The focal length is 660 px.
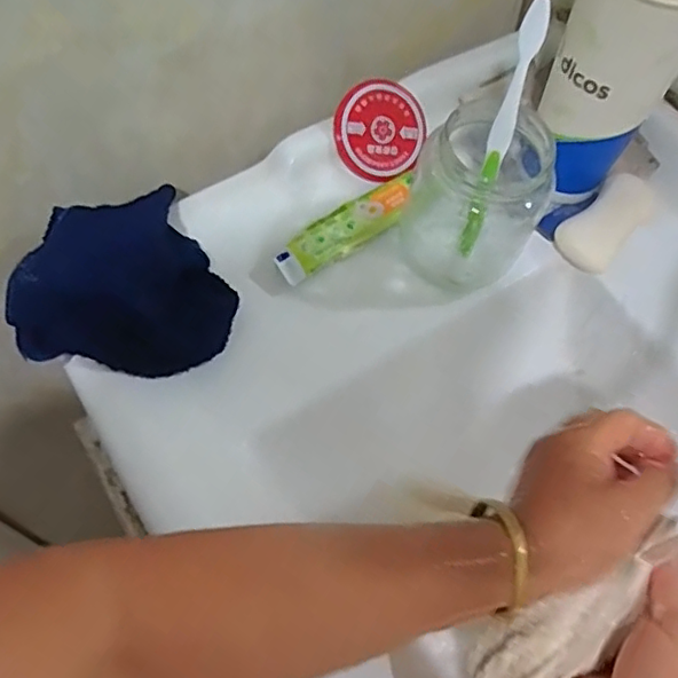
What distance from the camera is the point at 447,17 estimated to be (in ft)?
1.753

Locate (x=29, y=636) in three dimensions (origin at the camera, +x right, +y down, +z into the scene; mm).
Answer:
(-94, 90, 201)

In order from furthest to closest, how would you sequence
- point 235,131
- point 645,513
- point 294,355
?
point 235,131 → point 294,355 → point 645,513

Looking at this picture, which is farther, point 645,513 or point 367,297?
point 367,297

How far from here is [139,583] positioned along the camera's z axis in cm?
23.5

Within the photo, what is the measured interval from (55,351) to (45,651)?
0.229m

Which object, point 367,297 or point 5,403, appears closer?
point 367,297

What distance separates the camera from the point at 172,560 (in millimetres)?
248

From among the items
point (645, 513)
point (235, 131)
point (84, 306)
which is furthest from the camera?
point (235, 131)

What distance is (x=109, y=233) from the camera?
388 millimetres

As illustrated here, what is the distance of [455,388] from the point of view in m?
0.492

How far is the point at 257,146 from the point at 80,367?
227 millimetres

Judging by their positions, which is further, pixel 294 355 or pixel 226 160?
pixel 226 160

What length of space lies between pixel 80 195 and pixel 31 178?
0.036 metres

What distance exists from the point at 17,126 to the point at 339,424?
26.8 centimetres

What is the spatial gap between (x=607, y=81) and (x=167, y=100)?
282 millimetres

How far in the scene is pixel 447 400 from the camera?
49.2 cm

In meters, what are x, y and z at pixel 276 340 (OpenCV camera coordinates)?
(-0.042, 0.001, 0.440)

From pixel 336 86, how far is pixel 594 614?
1.332ft

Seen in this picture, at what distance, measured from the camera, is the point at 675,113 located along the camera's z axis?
492 millimetres

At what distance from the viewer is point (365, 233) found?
467 mm

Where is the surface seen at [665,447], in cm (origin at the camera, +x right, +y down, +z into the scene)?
(17.4, 5.8, 35.1)

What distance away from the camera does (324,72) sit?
1.650 feet
